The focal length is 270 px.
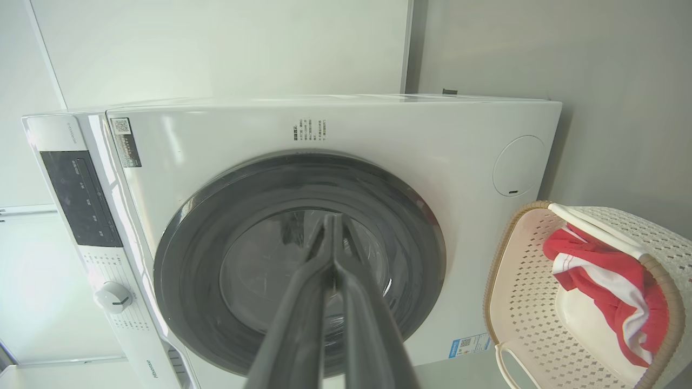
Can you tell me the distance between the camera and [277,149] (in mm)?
410

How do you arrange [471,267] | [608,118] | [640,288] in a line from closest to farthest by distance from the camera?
[640,288] < [608,118] < [471,267]

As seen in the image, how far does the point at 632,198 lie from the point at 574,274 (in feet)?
0.51

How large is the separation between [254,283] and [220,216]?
0.583 feet

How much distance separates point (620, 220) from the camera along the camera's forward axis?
1.055ft

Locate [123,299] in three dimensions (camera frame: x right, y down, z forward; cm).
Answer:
(-42.1, 16.2, 49.2)

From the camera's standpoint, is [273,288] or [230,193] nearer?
[230,193]

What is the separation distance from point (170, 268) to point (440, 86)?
0.95m

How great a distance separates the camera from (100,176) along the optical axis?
0.41 metres

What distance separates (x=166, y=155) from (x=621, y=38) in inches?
27.70

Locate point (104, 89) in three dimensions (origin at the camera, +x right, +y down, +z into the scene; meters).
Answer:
(-0.847, -0.436, 0.901)

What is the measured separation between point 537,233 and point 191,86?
1.12 meters

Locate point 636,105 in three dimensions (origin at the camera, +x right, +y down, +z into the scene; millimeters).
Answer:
(423, -158, 364)

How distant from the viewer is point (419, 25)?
101.6 centimetres

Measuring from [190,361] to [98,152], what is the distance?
1.442ft

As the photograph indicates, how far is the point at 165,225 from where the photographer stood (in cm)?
42.9

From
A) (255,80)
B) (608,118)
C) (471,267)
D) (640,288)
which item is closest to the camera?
(640,288)

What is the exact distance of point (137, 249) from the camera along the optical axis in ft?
1.46

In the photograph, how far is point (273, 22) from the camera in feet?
2.90

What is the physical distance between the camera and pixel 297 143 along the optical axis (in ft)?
1.35

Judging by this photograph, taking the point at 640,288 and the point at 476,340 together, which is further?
the point at 476,340

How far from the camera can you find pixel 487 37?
0.67m

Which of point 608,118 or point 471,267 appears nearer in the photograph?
point 608,118
